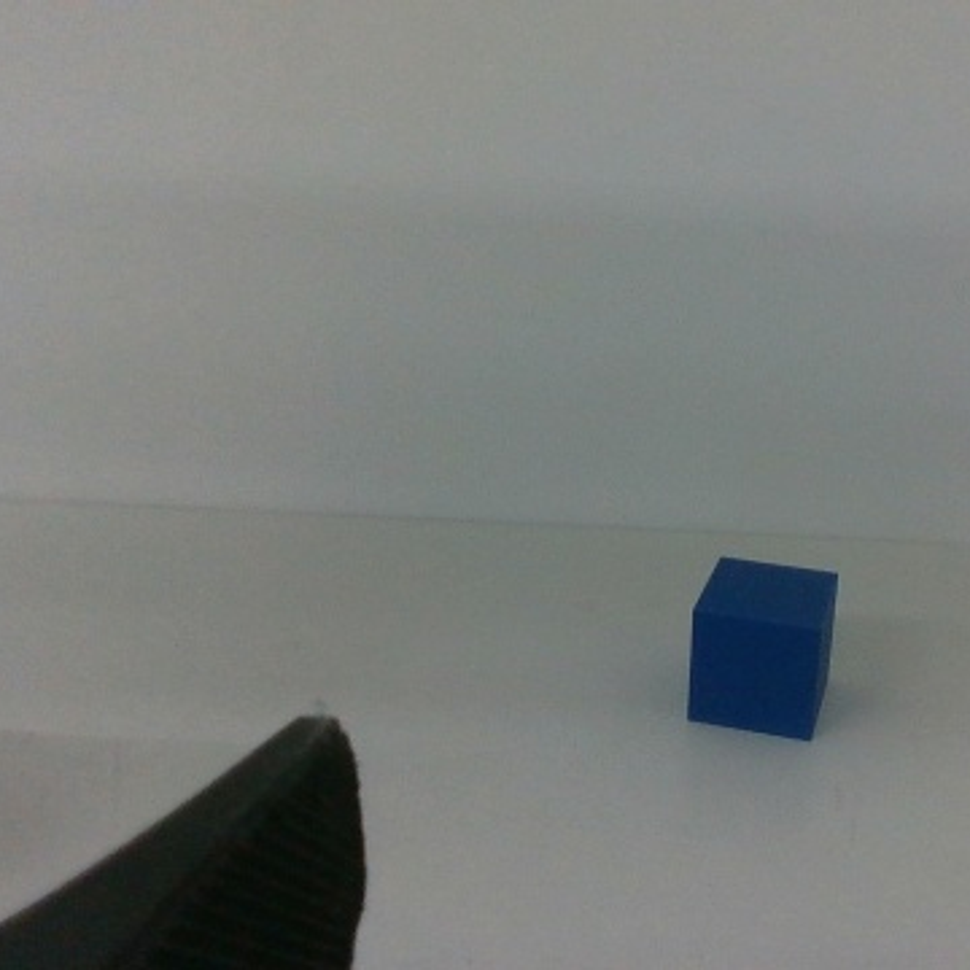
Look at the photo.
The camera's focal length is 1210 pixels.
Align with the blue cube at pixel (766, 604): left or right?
Right.
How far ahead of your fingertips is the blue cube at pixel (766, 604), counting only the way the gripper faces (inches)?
Around 12.8 inches.
